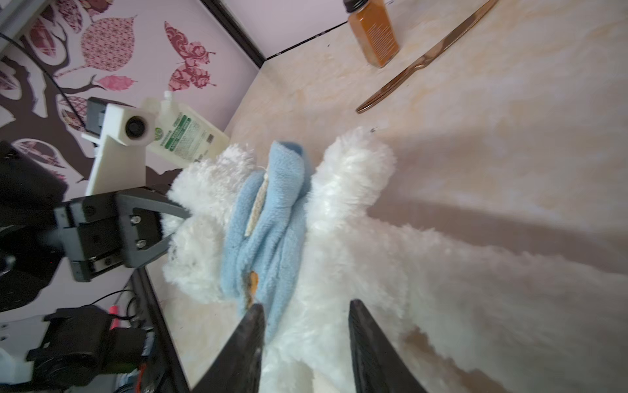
Judging by eye, point [223, 249] is 154 mm from the camera.
Checking point [145, 361] against point [296, 19], the one with less depth is point [145, 361].
Point [335, 126] lies at roughly 370 mm from the camera.
The distance from the camera to point [46, 136] is 505 mm.
From point [46, 136] to point [340, 330] it is 743 mm.
The camera sees point [340, 330] at a depth of 132 mm.
Point [149, 16] lies at roughly 598 mm from the camera.
